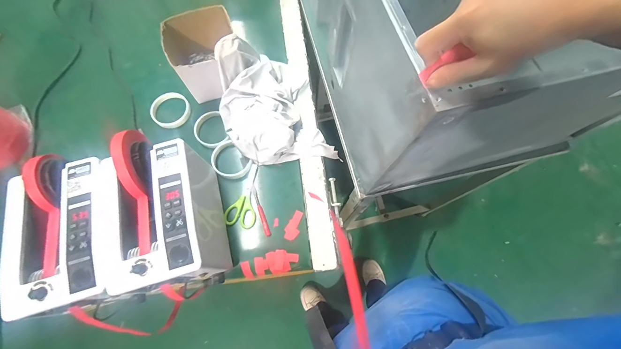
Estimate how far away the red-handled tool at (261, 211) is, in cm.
53.3
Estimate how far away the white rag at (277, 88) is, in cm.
54.9
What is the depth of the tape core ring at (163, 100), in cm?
60.8
